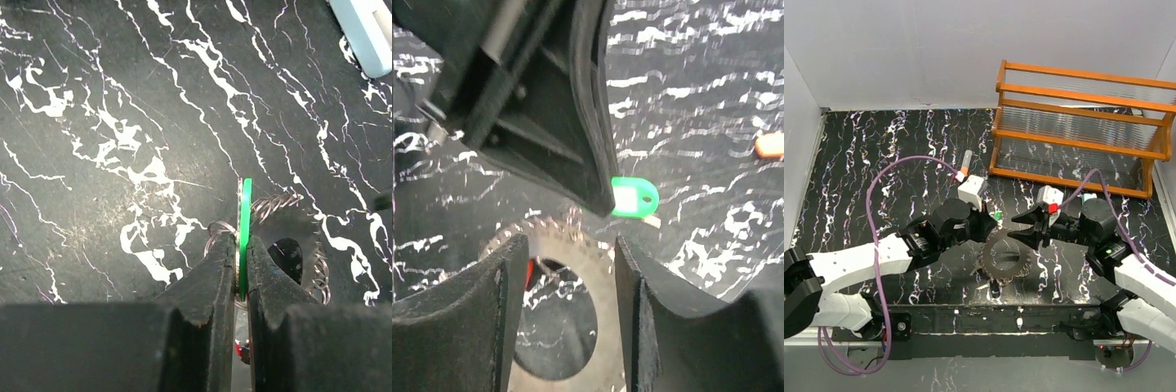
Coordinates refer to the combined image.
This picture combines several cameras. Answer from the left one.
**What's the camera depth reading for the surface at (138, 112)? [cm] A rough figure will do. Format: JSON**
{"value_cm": 28}

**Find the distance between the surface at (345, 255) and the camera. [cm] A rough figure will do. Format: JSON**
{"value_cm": 30}

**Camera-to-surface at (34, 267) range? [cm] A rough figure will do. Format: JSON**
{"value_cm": 24}

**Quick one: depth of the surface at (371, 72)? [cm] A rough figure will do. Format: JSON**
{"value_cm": 34}

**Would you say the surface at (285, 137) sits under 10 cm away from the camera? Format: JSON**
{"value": false}

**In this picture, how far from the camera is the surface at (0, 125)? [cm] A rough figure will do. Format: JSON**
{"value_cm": 26}

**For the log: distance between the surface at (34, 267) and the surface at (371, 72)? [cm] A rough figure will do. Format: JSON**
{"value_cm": 35}

